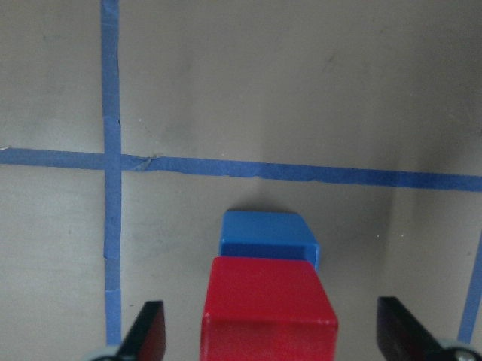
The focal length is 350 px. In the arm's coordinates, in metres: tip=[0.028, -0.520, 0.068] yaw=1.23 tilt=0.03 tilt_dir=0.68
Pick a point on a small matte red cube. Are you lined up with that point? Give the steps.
Small matte red cube: pixel (268, 311)
Where the gripper would land: (268, 306)
Error right in the picture ≈ -0.002 m
Error up in the picture ≈ 0.012 m
Picture right, in the arm's axes = (cos(yaw), sin(yaw)) = (cos(1.23), sin(1.23)) = (0.334, 0.942)
Picture up, in the arm's axes = (-sin(yaw), cos(yaw)) = (-0.942, 0.334)
Move = error right * picture right + error up * picture up = -0.002 * (0.334, 0.942) + 0.012 * (-0.942, 0.334) = (-0.012, 0.002) m
New position = tip + move = (0.028, -0.520) + (-0.012, 0.002) = (0.016, -0.518) m
Distance to move = sqrt((-0.012)^2 + 0.002^2) = 0.012 m
Lined up (within 0.02 m)? 0.012 < 0.02, so yes
